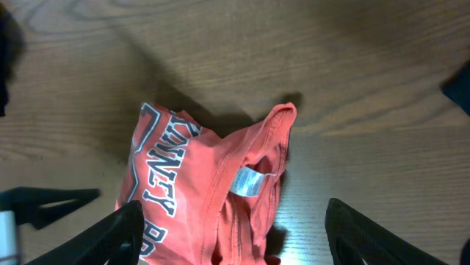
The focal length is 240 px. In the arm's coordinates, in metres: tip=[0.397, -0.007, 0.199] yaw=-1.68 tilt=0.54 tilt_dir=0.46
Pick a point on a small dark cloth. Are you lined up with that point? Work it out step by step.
Small dark cloth: at (456, 87)
Going straight down, the gripper lands at: (285, 165)
Error right in the picture ≈ 0.168 m
Error up in the picture ≈ 0.083 m
Picture right, in the arm's axes = (cos(yaw), sin(yaw)) = (cos(-1.68), sin(-1.68)) = (-0.109, -0.994)
Picture up, in the arm's axes = (-sin(yaw), cos(yaw)) = (0.994, -0.109)
Move = error right × picture right + error up × picture up = 0.168 × (-0.109, -0.994) + 0.083 × (0.994, -0.109) = (0.064, -0.176) m
New position = tip + move = (0.397, -0.007) + (0.064, -0.176) = (0.461, -0.183) m
Distance to move = √(0.064² + (-0.176)²) = 0.187 m
Lined up (within 0.02 m)? 0.187 ≥ 0.02, so no
